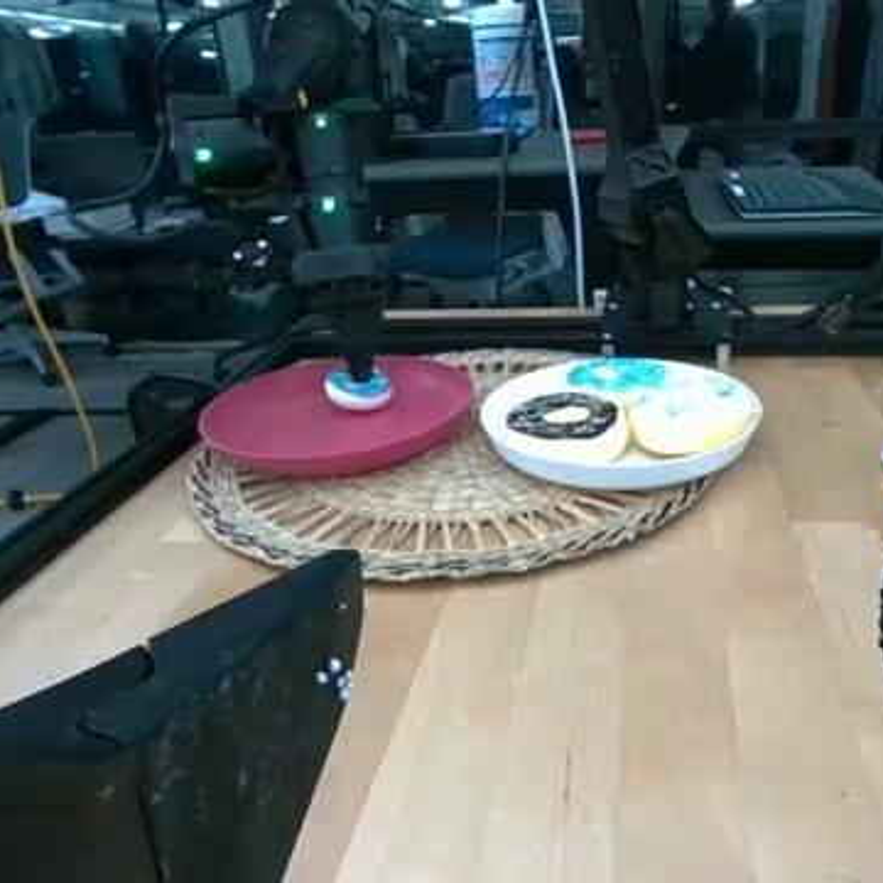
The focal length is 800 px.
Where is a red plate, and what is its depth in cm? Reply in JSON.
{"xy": [271, 425], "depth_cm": 58.8}
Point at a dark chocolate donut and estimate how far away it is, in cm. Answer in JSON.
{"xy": [528, 420], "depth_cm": 52.7}
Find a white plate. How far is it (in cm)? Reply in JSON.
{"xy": [636, 474], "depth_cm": 48.0}
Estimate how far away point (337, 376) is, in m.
0.62
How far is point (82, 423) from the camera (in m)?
2.01
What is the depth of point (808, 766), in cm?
30.0
